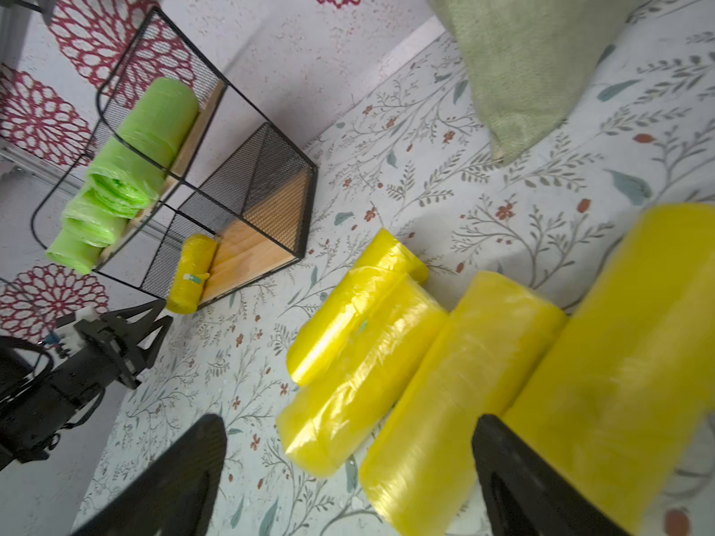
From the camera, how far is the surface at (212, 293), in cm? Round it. 50 centimetres.
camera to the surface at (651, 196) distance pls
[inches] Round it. 7 inches.
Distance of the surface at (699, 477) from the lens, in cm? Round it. 13 centimetres.
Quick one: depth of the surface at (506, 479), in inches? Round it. 3 inches.
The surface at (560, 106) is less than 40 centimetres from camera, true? Yes.
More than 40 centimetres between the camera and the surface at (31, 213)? Yes.
